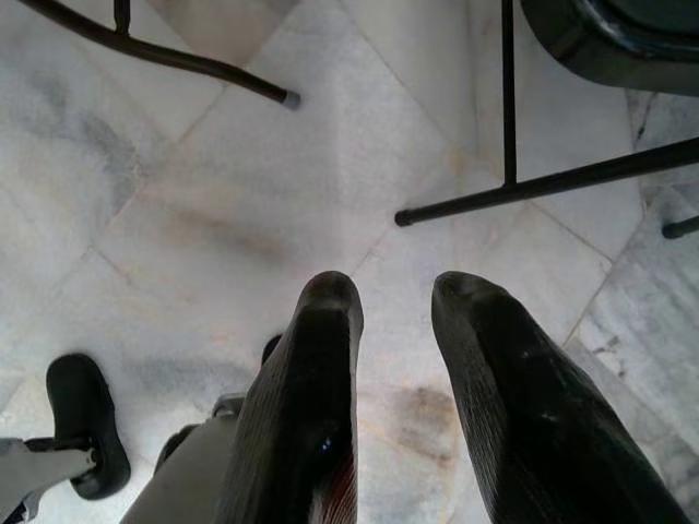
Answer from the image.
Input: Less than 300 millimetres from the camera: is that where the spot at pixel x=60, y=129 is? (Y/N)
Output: N
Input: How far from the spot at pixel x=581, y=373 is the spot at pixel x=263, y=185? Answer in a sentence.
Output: distance from the spot at pixel x=263, y=185 to the spot at pixel x=581, y=373 is roughly 625 millimetres
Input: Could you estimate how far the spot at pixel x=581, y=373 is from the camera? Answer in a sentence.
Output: The distance from the camera to the spot at pixel x=581, y=373 comes out to 66 millimetres.
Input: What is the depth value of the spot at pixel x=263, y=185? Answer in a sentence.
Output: Seen from the camera, the spot at pixel x=263, y=185 lies at a depth of 656 millimetres.
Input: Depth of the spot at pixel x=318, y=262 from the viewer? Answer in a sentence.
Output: From the lens, the spot at pixel x=318, y=262 is about 652 millimetres away.
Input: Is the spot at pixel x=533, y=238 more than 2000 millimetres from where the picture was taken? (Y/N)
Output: N
